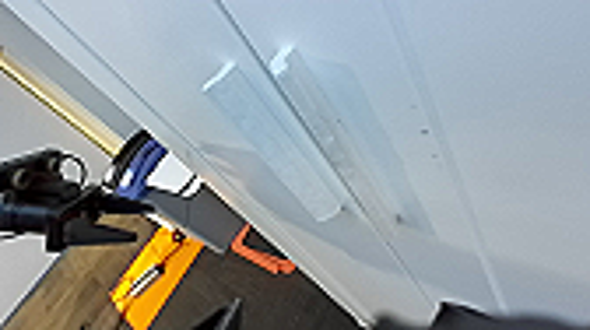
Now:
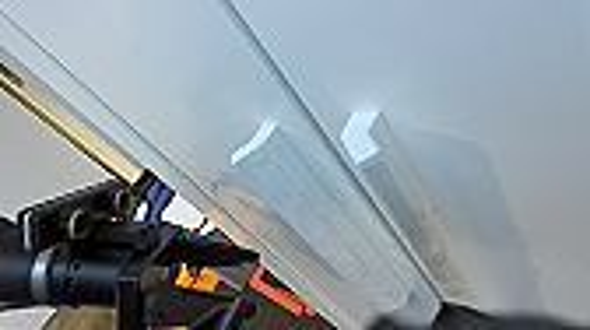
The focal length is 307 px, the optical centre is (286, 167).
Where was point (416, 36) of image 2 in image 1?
out of view
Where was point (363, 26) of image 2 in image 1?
out of view
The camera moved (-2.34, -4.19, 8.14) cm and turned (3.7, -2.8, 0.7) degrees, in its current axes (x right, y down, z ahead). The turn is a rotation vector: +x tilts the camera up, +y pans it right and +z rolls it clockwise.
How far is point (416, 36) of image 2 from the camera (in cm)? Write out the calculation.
Same point in image 1: out of view, so can't triangulate
Depth ≈ 9.9 cm
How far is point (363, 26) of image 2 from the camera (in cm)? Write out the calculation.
Same point in image 1: out of view, so can't triangulate
Depth ≈ 10.6 cm
